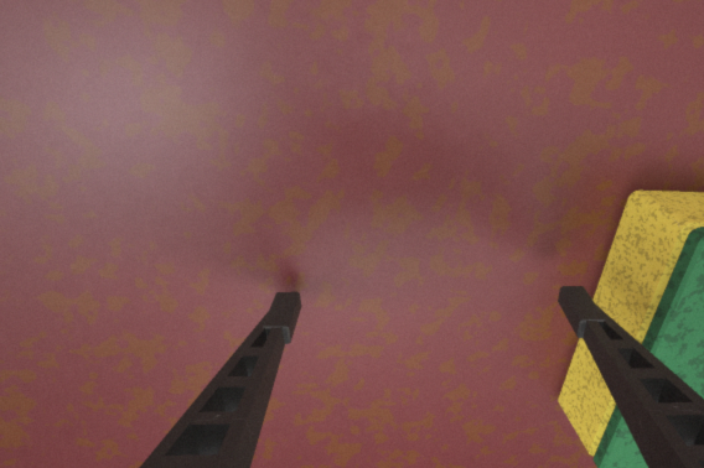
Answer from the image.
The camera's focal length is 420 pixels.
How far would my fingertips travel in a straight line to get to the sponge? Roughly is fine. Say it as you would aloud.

eight centimetres

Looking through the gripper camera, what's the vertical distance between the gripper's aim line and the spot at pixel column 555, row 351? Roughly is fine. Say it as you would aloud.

down: five centimetres

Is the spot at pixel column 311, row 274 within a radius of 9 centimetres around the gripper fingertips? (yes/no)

yes

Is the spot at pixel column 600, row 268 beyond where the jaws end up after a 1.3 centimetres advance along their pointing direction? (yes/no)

yes

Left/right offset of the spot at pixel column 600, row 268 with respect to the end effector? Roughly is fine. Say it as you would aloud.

right: seven centimetres

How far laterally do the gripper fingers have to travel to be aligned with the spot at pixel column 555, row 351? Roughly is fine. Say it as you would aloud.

right: six centimetres

